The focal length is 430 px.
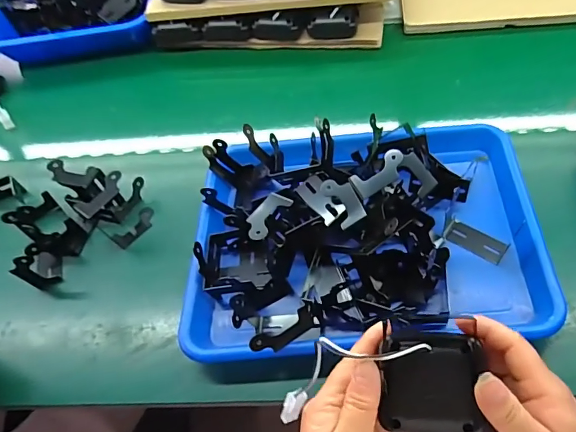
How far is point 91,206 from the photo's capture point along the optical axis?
452 millimetres

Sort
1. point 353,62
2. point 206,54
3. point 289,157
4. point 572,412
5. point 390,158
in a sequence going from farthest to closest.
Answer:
point 206,54, point 353,62, point 289,157, point 390,158, point 572,412

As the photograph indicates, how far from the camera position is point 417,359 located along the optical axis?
0.283m

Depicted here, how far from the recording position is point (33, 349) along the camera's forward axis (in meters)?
0.432

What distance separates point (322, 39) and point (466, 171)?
0.312m

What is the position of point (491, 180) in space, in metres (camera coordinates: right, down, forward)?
(0.220, -0.038, 0.438)

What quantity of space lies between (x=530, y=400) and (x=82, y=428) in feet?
1.857

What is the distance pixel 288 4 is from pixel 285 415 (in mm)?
534

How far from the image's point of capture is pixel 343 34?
0.612 m

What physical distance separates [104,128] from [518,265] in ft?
1.818

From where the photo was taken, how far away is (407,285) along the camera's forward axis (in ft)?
1.288

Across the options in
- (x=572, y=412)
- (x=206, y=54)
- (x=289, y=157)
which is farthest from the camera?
(x=206, y=54)

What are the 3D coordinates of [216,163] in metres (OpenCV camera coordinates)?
(-0.073, -0.056, 0.497)

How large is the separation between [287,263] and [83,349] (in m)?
0.201

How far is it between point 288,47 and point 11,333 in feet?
1.596

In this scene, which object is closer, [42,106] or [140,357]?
[140,357]

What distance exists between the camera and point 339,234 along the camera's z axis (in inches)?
15.78

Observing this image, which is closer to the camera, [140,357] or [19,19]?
[140,357]

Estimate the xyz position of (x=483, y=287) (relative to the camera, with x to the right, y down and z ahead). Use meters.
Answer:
(0.184, 0.066, 0.376)

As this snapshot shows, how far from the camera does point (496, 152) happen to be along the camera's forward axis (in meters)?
0.443

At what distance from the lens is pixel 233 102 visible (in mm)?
622

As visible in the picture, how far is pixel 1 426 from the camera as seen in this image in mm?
756

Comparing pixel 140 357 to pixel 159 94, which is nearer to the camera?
pixel 140 357
